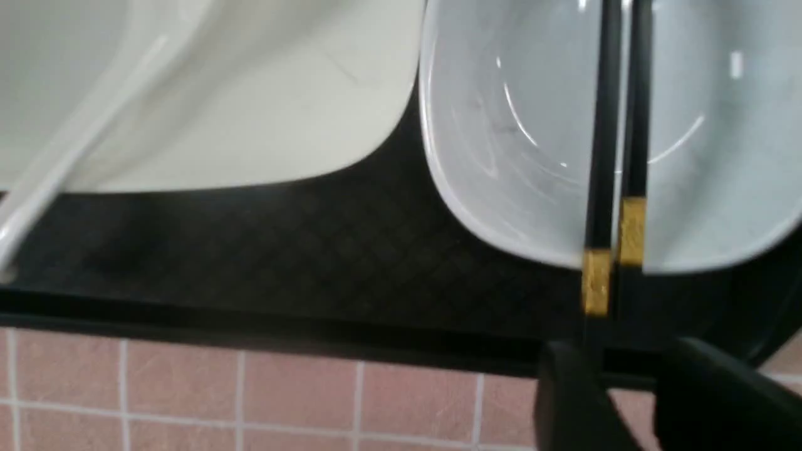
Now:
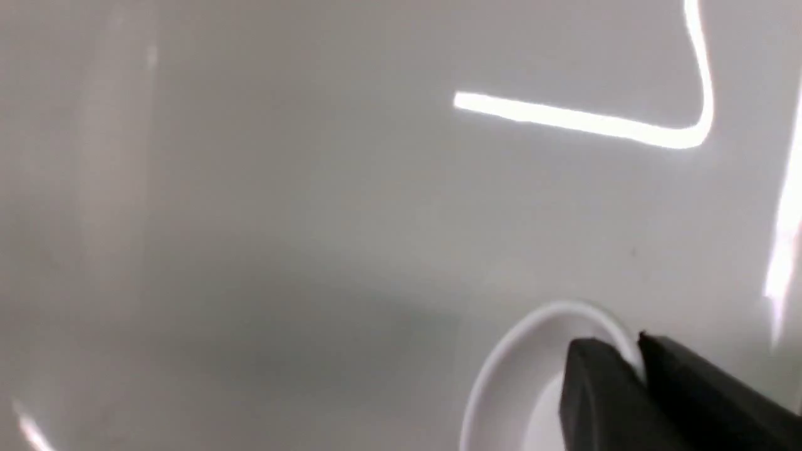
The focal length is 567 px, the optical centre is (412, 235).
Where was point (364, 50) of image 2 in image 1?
out of view
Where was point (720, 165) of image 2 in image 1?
out of view
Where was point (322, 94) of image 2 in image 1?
out of view
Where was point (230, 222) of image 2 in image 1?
out of view
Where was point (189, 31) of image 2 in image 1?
out of view
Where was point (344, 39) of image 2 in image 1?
out of view
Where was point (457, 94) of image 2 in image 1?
out of view
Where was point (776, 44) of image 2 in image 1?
out of view
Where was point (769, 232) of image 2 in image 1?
out of view
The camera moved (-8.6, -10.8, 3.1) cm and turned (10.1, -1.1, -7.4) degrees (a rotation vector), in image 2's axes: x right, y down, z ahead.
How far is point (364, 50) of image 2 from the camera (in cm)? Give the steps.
In image 1: out of view, so can't triangulate
Estimated depth ≈ 18.5 cm
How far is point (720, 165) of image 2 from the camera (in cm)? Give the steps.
In image 1: out of view, so can't triangulate
Estimated depth ≈ 17.7 cm
